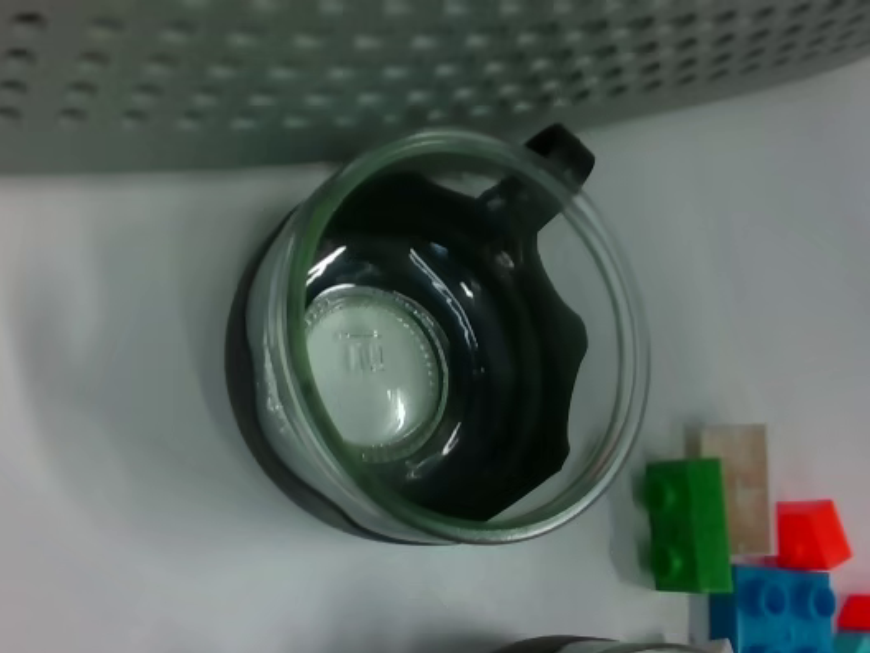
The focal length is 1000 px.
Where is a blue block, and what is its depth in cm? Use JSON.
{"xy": [776, 619], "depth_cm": 24.5}
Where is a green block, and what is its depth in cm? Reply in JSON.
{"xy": [681, 490], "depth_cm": 23.7}
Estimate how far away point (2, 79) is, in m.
0.14
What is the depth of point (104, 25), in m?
0.14
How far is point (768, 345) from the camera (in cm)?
26.9
